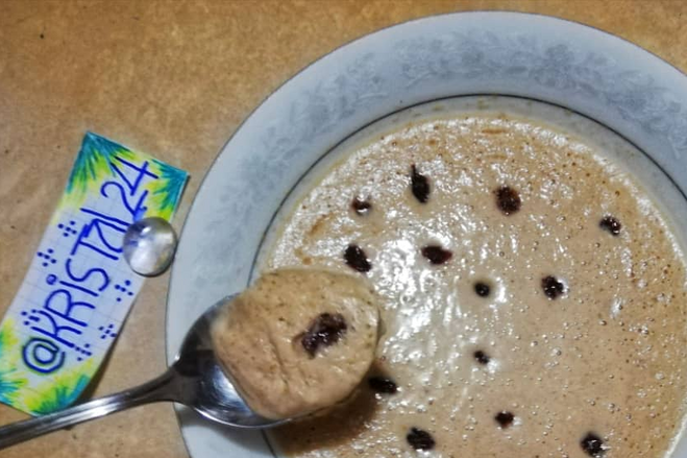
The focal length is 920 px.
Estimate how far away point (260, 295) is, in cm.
28.0
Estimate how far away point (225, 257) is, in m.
0.29
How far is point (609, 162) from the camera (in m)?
0.31
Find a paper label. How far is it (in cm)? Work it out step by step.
Pixel: (76, 281)
Opposite edges: (16, 406), (137, 151)
Size in pixels = sqrt((137 - 16)^2 + (406 - 151)^2) = 282 px
True size: about 9.9 cm
Depth = focal length * true size / size in pixels = 920 * 9.9 / 282 = 32.3 cm
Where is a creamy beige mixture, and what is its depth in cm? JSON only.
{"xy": [497, 336], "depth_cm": 31.0}
